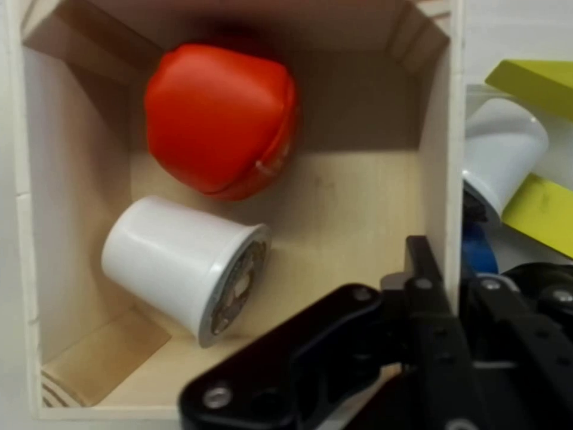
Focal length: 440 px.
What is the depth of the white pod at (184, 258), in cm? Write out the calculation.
True size ≈ 3.8 cm
Edge pixels: (150, 305), (216, 216)
Size in the image = √((216 - 150)² + (305 - 216)²) = 111 px
Depth = focal length · true size / size in the image = 440 · 3.8 / 111 = 15.1 cm
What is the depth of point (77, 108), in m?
0.158
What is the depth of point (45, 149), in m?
0.144
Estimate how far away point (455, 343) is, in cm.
9.4
